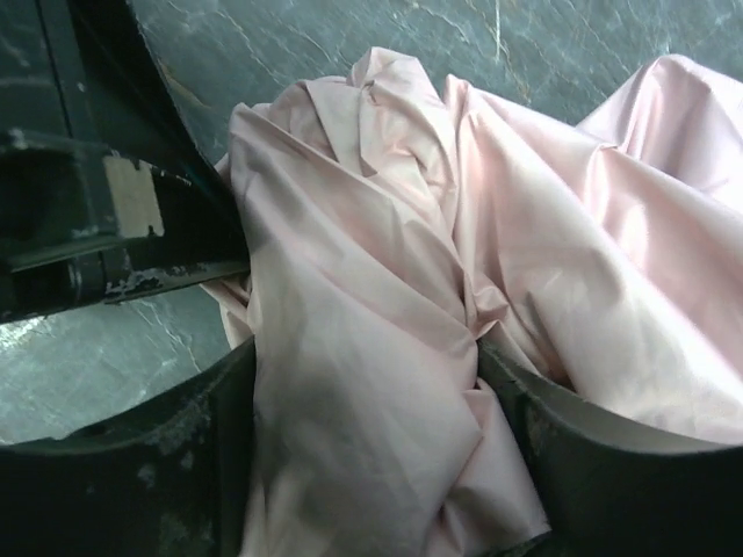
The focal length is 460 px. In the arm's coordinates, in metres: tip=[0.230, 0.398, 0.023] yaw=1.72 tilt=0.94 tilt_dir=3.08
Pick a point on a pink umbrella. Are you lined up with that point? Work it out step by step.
Pink umbrella: at (382, 267)
Going straight down, the gripper lands at: (363, 333)
Gap right in the image: about -0.005 m (measured parallel to the ground, though from here the point appears right of the landing spot)
Gap up in the image: about 0.019 m
Image right, in the arm's axes = (cos(yaw), sin(yaw)) = (cos(1.72), sin(1.72)) = (-0.149, 0.989)
Image up, in the arm's axes = (-sin(yaw), cos(yaw)) = (-0.989, -0.149)
Move = gap right * image right + gap up * image up = -0.005 * (-0.149, 0.989) + 0.019 * (-0.989, -0.149) = (-0.018, -0.008) m
Target = tip + move = (0.230, 0.398) + (-0.018, -0.008) = (0.212, 0.390) m
Length of the move = sqrt((-0.018)^2 + (-0.008)^2) = 0.01970 m
Lined up (within 0.02 m)? 0.01970 < 0.02, so yes
